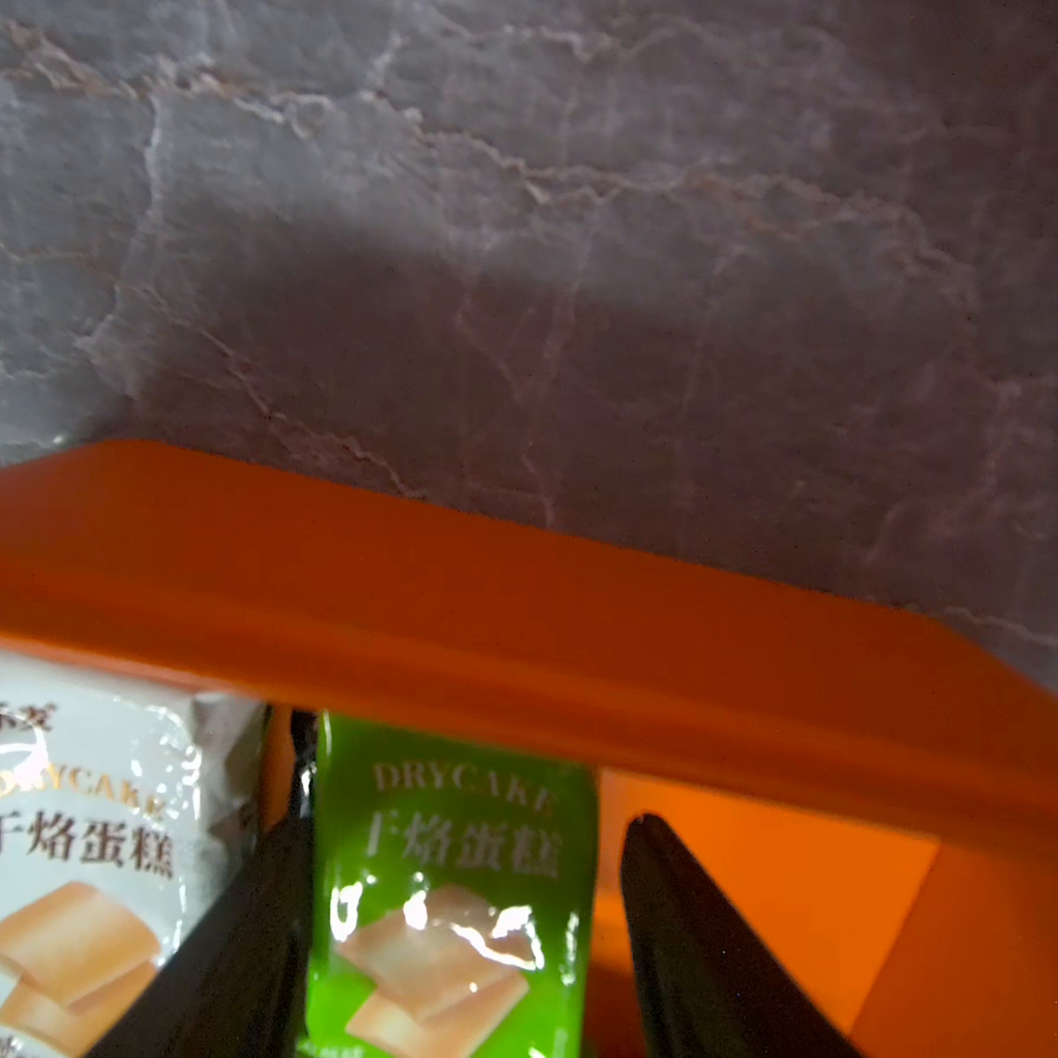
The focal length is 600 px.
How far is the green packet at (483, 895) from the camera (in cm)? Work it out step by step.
Physical span ≈ 4.1 cm
Opposite edges: (314, 886), (590, 902)
Span in pixels = sqrt((590 - 314)^2 + (902 - 886)^2) = 276 px
Distance = focal length * physical span / span in pixels = 600 * 4.1 / 276 = 8.9 cm
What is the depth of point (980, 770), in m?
0.061
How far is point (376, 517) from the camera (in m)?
0.095
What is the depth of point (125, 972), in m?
0.095
